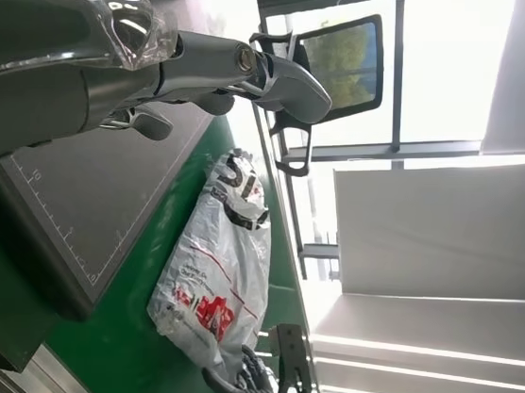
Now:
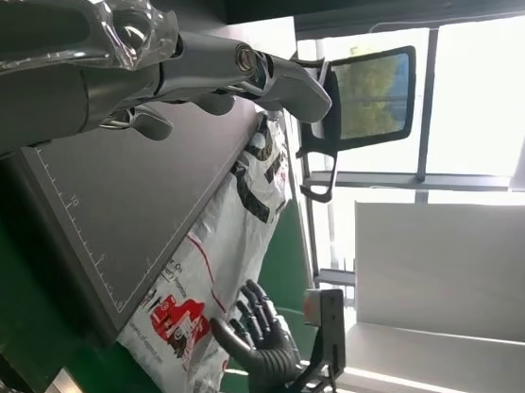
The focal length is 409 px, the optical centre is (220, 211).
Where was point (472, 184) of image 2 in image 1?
[445, 150]
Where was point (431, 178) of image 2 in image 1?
[406, 147]
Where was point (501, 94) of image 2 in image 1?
[469, 60]
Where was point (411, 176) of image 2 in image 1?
[386, 146]
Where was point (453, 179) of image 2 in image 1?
[427, 147]
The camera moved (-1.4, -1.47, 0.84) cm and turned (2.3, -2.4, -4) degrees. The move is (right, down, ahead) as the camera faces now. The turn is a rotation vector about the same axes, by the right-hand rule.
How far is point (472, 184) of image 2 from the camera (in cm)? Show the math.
Match in image 1: (445, 150)
Lens distortion: small
Corrected for the turn = (445, 150) rotated by (-2.3, 2.4, 4) degrees = (470, 182)
Disparity in x = 470 - 472 = -2 px, too small to triangulate
Depth: about 320.5 cm
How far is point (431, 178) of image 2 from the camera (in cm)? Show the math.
Match in image 1: (406, 147)
Lens distortion: small
Corrected for the turn = (406, 147) rotated by (-2.3, 2.4, 4) degrees = (430, 176)
Disparity in y = 176 - 178 = -2 px, too small to triangulate
Depth: about 334.4 cm
